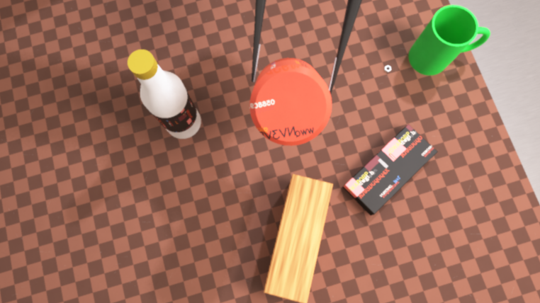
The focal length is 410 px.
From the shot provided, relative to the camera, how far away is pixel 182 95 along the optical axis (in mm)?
544

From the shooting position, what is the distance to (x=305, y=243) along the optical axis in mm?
565

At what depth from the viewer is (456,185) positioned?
2.160 feet

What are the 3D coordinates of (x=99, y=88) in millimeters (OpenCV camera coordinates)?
(-295, -110, 695)

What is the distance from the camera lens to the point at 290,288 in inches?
21.71

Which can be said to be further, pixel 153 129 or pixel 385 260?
pixel 153 129

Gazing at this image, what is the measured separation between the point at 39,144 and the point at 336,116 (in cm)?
50.1

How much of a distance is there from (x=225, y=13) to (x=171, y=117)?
0.870 ft

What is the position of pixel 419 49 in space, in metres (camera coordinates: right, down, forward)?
(0.240, -0.165, 0.661)

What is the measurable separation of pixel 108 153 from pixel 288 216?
323mm

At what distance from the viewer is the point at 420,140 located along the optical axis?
64.8cm

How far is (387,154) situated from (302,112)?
287 mm

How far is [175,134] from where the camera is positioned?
0.65m

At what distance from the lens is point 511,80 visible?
1357 millimetres

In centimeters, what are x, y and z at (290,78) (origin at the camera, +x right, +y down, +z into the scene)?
(1.9, -7.0, 39.3)

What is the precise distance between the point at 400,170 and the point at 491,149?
16.6 cm

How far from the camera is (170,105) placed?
21.05 inches

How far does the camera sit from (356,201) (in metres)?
0.65

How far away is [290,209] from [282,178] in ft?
0.31

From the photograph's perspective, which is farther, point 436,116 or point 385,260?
point 436,116

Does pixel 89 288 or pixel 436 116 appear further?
pixel 436 116
